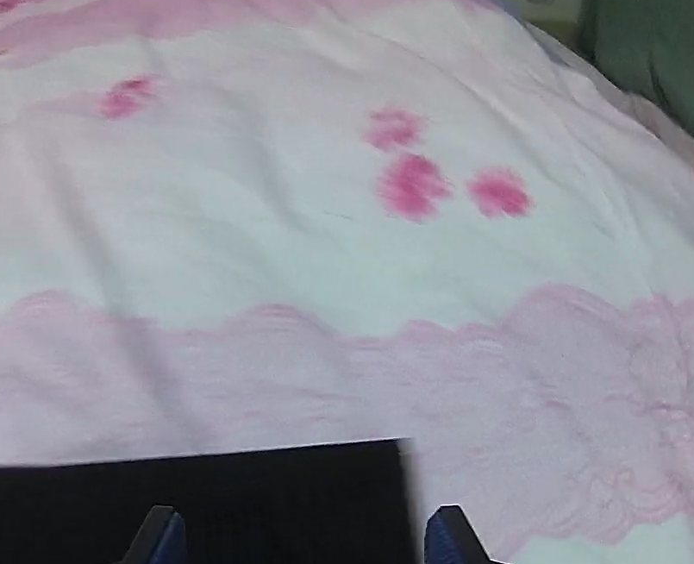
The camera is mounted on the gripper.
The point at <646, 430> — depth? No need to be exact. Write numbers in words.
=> twenty-two centimetres
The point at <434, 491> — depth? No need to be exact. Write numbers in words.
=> twenty-two centimetres
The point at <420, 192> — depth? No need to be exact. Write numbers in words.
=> thirty centimetres
